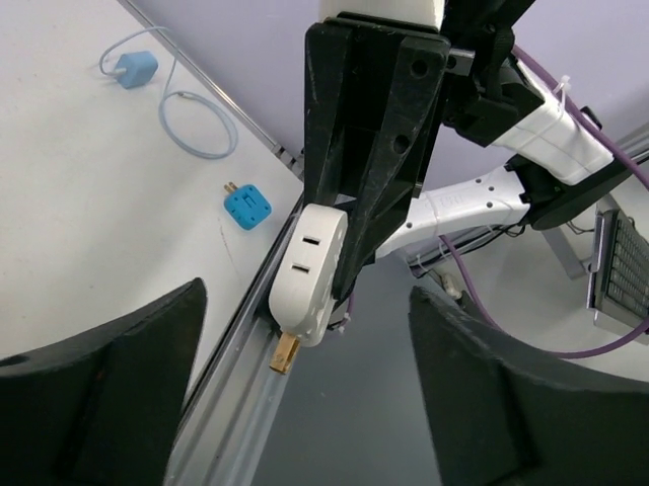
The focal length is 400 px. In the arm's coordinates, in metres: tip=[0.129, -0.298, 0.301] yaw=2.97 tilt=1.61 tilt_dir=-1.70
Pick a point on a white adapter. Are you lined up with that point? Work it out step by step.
White adapter: pixel (307, 265)
Going straight down, the gripper lands at: (305, 293)
Offset right in the picture: about -0.001 m
Offset up in the picture: about 0.012 m
Picture right, in the arm's axes = (cos(yaw), sin(yaw)) = (cos(2.97), sin(2.97)) = (-0.985, 0.171)
Picture up, in the arm's axes = (-sin(yaw), cos(yaw)) = (-0.171, -0.985)
Move = offset right * picture right + offset up * picture up = -0.001 * (-0.985, 0.171) + 0.012 * (-0.171, -0.985) = (-0.001, -0.012) m
New position = tip + move = (0.129, -0.298) + (-0.001, -0.012) = (0.128, -0.310) m
Distance to move = sqrt((-0.001)^2 + (-0.012)^2) = 0.012 m
Lined up (within 0.02 m)? 0.012 < 0.02, so yes
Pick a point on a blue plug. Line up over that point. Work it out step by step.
Blue plug: pixel (246, 207)
Going straight down, the gripper lands at: (305, 293)
Offset right in the picture: about 0.090 m (as if seen from straight overhead; perspective puts the point's pixel left of the landing spot)
Offset up in the picture: about 0.333 m
Picture right, in the arm's axes = (cos(yaw), sin(yaw)) = (cos(2.97), sin(2.97)) = (-0.985, 0.171)
Picture up, in the arm's axes = (-sin(yaw), cos(yaw)) = (-0.171, -0.985)
Move = offset right * picture right + offset up * picture up = 0.090 * (-0.985, 0.171) + 0.333 * (-0.171, -0.985) = (-0.146, -0.313) m
New position = tip + move = (0.129, -0.298) + (-0.146, -0.313) = (-0.017, -0.611) m
Distance to move = sqrt((-0.146)^2 + (-0.313)^2) = 0.345 m
Lined up before the move (within 0.02 m)? 0.345 >= 0.02, so no
